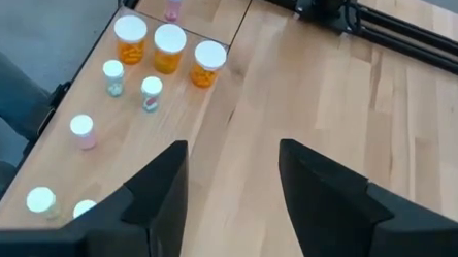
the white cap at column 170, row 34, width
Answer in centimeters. 4.4 cm
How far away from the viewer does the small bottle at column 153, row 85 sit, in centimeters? 44.3 cm
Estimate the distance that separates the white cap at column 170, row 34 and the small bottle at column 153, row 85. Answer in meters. 0.083 m
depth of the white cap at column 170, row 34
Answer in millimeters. 476 mm
